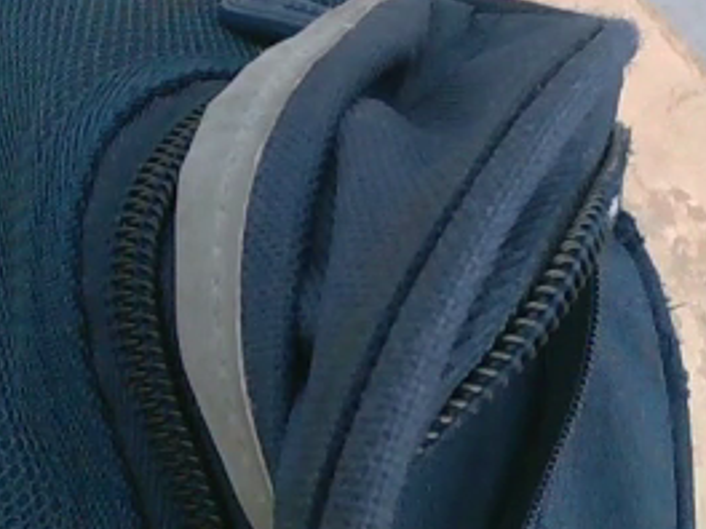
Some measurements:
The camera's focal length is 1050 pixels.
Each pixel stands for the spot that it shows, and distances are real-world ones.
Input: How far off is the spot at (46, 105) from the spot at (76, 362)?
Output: 4.3 cm
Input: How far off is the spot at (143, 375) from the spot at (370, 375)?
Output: 5.1 cm
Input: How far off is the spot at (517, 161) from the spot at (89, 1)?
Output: 10.6 cm
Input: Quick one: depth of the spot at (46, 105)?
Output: 15.2 cm
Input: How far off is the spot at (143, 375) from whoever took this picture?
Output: 12.0 cm
